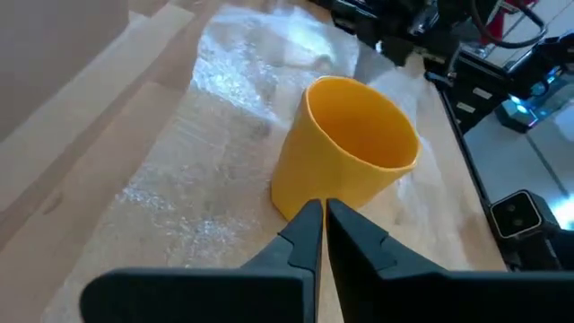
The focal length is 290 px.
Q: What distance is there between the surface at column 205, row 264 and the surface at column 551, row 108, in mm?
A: I get 3004 mm.
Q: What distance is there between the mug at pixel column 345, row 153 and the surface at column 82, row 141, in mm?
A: I get 195 mm.
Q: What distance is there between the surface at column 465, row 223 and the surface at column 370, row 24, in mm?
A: I get 282 mm.
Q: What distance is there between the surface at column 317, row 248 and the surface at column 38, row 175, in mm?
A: I get 210 mm.
